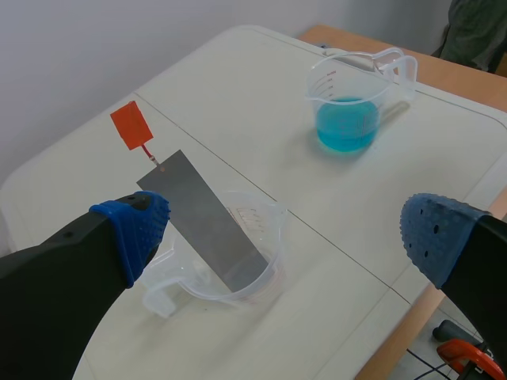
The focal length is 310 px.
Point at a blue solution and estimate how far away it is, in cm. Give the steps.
Location: (347, 128)
Opposite edges: (317, 128), (377, 125)
Apparent size = √((377 - 317)² + (128 - 125)²) = 60 px
Actual size ≈ 6.9 cm
Depth = focal length · actual size / apparent size = 310 · 6.9 / 60 = 35.6 cm
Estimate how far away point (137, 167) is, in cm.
43.4
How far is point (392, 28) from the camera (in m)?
1.29
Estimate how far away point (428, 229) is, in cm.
9.4
